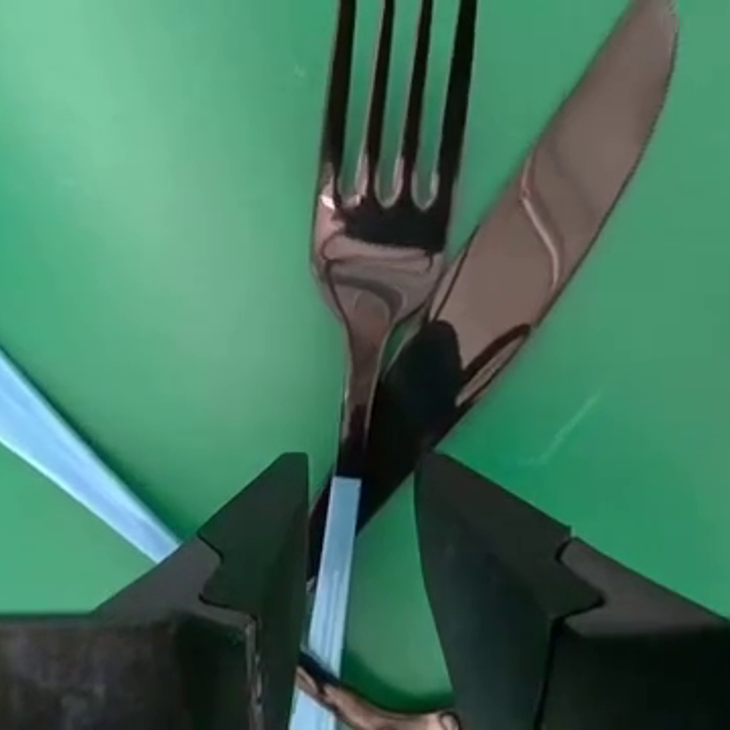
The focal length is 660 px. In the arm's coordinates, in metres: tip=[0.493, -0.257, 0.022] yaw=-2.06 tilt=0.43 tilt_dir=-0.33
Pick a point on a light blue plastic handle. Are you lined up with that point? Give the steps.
Light blue plastic handle: pixel (335, 564)
Where the gripper would land: (372, 481)
Offset right in the picture ≈ -0.007 m
Offset up in the picture ≈ -0.015 m
Picture right, in the arm's axes = (cos(yaw), sin(yaw)) = (cos(-2.06), sin(-2.06)) = (-0.470, -0.883)
Picture up, in the arm's axes = (-sin(yaw), cos(yaw)) = (0.883, -0.470)
Move = offset right * picture right + offset up * picture up = -0.007 * (-0.470, -0.883) + (-0.015) * (0.883, -0.470) = (-0.010, 0.013) m
New position = tip + move = (0.493, -0.257) + (-0.010, 0.013) = (0.483, -0.244) m
Distance to move = sqrt((-0.010)^2 + 0.013^2) = 0.016 m
Lined up (within 0.02 m)? 0.016 < 0.02, so yes
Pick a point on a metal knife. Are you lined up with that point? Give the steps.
Metal knife: pixel (530, 226)
Where the gripper would land: (372, 481)
Offset right in the picture ≈ 0.028 m
Offset up in the picture ≈ 0.045 m
Picture right, in the arm's axes = (cos(yaw), sin(yaw)) = (cos(-2.06), sin(-2.06)) = (-0.470, -0.883)
Picture up, in the arm's axes = (-sin(yaw), cos(yaw)) = (0.883, -0.470)
Move = offset right * picture right + offset up * picture up = 0.028 * (-0.470, -0.883) + 0.045 * (0.883, -0.470) = (0.027, -0.046) m
New position = tip + move = (0.493, -0.257) + (0.027, -0.046) = (0.520, -0.303) m
Distance to move = sqrt(0.027^2 + (-0.046)^2) = 0.053 m
Lined up (within 0.02 m)? 0.053 >= 0.02, so no
